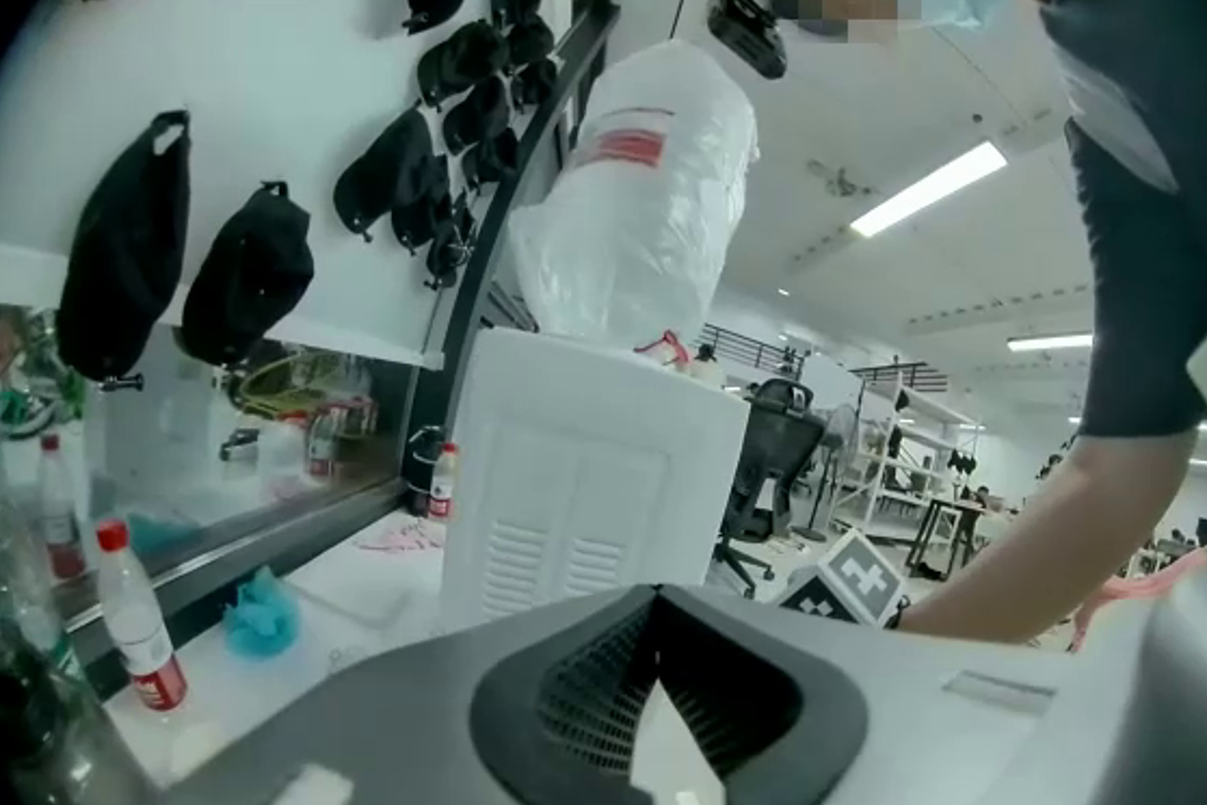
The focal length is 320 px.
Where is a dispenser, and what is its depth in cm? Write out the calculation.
Location: (591, 490)
Endpoints: (456, 477), (719, 520)
Size in pixels = sqrt((719 - 456)^2 + (520 - 477)^2) = 266 px
Actual size ≈ 26.1 cm
Distance = focal length * actual size / size in pixels = 320 * 26.1 / 266 = 31.4 cm
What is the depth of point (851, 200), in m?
2.046
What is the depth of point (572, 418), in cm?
28.9
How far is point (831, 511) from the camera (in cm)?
328.6
